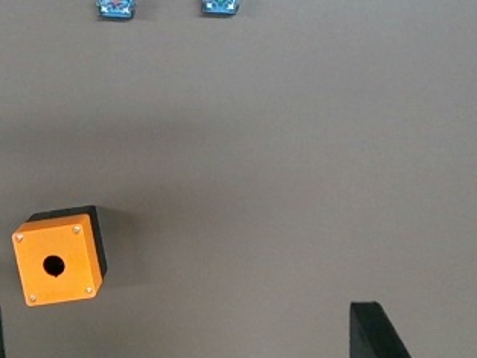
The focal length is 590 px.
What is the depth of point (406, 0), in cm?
60.5
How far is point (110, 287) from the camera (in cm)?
65.1
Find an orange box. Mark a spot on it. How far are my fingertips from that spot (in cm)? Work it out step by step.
Where the fingertips would meet: at (176, 314), depth ≈ 16.4 cm
Orange box: at (61, 258), depth ≈ 58.0 cm
Ahead = object depth - fingertip depth = 58.0 - 16.4 = 41.6 cm
Right of the fingertips ≈ -14.1 cm
Down from the fingertips ≈ 9.6 cm
Distance = √(ahead² + right² + down²) = √(41.6² + (-14.1)² + 9.6²) = 45.0 cm
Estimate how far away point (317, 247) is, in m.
0.641
